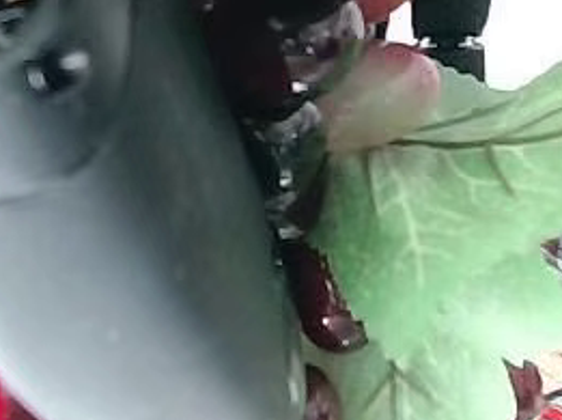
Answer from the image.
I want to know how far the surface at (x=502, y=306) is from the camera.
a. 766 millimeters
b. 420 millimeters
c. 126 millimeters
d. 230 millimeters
c
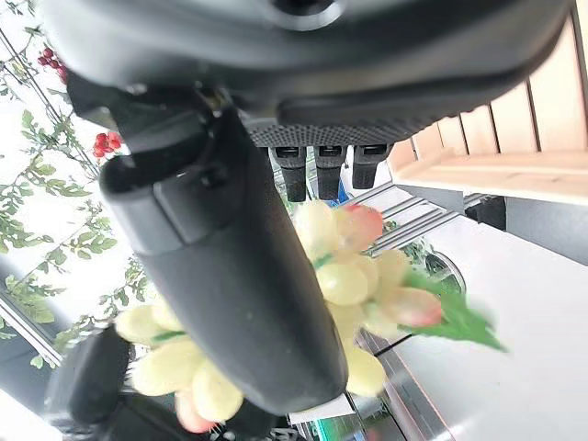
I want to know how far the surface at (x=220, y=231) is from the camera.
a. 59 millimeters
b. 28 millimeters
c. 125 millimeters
a
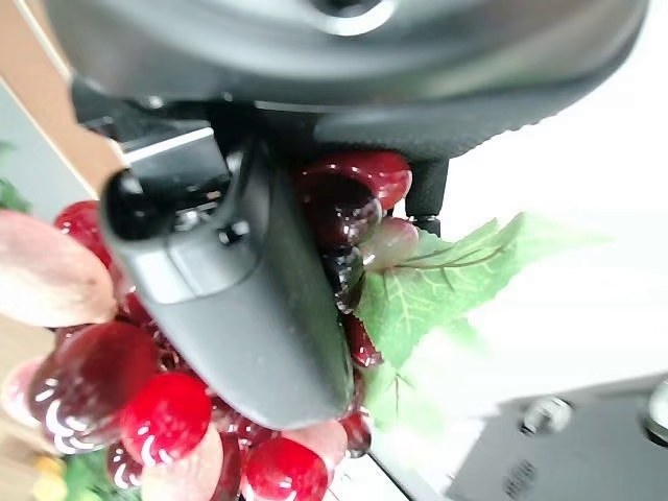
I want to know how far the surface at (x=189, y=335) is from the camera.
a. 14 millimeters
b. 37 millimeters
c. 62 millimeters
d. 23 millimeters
c
